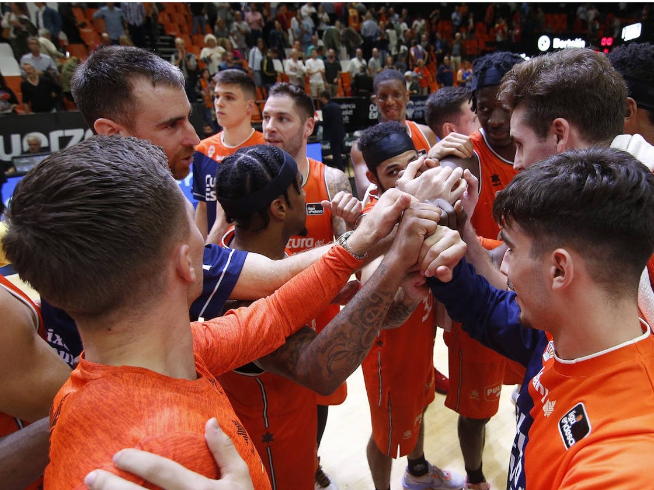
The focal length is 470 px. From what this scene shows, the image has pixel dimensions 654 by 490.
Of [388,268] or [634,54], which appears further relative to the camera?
[634,54]

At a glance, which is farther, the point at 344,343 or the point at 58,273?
the point at 344,343

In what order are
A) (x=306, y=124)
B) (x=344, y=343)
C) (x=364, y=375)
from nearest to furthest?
(x=344, y=343) < (x=364, y=375) < (x=306, y=124)

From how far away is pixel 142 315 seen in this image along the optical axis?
101 cm

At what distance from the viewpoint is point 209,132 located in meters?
8.89

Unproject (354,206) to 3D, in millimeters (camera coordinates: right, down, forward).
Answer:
(131, -180, 2232)

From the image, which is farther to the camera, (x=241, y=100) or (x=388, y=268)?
(x=241, y=100)

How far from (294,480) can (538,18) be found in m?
21.3

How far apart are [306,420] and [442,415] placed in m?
1.94

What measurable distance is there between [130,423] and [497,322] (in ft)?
4.00

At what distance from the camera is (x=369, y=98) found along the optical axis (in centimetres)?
1126

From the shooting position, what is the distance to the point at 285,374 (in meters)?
1.60

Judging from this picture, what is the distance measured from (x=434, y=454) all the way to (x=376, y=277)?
200cm

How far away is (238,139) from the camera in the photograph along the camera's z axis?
4.32 m

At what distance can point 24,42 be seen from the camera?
9298 mm

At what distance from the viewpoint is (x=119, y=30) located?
11.1 metres

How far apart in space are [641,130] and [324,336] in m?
1.73

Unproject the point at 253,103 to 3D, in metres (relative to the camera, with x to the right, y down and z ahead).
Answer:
(-0.70, -1.35, 4.55)

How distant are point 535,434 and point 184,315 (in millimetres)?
920

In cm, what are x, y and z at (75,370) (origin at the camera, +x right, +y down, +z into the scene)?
(-53, 27, 102)

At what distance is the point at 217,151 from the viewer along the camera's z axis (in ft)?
14.1

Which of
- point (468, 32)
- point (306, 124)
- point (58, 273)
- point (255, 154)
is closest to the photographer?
point (58, 273)

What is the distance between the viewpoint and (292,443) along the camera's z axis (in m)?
1.86
